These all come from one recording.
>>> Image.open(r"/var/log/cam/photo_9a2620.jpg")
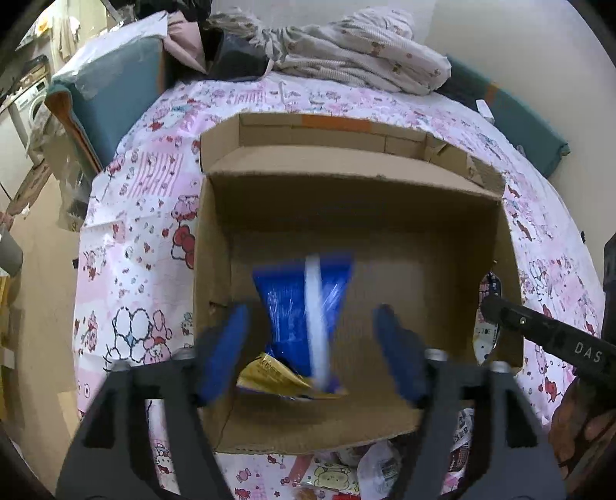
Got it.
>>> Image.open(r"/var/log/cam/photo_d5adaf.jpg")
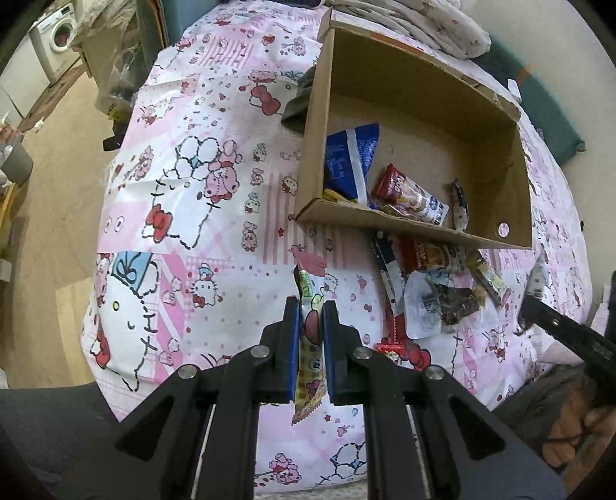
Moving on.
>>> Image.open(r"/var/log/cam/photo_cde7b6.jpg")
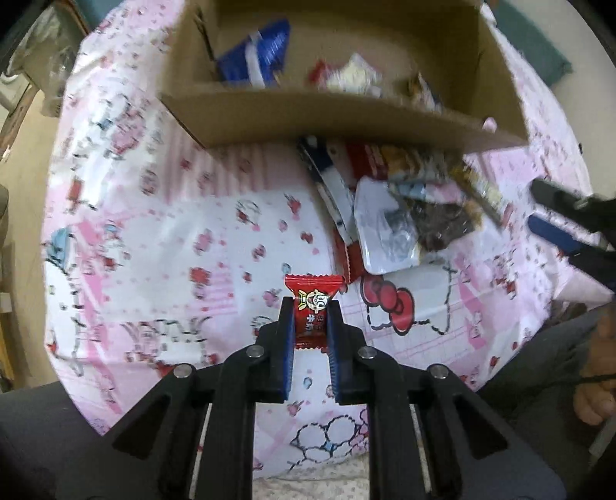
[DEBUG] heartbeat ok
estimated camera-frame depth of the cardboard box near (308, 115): 12.6 cm
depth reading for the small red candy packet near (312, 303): 11.0 cm
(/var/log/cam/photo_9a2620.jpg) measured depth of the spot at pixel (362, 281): 24.4 cm
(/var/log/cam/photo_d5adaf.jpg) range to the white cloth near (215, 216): 21.5 cm
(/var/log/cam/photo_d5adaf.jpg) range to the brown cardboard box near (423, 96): 22.7 cm
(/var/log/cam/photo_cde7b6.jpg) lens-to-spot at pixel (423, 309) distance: 17.5 cm
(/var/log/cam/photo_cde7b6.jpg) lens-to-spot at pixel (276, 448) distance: 13.4 cm
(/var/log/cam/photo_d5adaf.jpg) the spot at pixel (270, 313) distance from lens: 20.0 cm
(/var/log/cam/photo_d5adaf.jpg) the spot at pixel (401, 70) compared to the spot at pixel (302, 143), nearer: the spot at pixel (401, 70)
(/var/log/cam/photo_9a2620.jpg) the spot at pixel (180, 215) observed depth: 28.2 cm
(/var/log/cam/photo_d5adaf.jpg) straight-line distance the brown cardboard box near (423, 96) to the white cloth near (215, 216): 28.0 cm
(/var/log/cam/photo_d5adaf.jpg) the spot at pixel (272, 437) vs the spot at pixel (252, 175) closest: the spot at pixel (272, 437)
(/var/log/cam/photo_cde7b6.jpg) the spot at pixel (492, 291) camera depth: 18.9 cm
